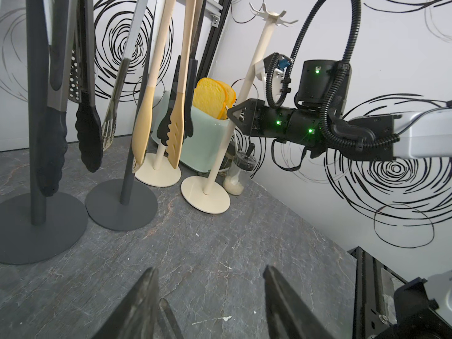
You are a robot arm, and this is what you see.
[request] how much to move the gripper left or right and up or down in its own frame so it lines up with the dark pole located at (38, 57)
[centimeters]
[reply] 18.3 cm left, 7.7 cm up
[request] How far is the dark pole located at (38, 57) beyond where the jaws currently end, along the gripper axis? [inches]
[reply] 7.0 in
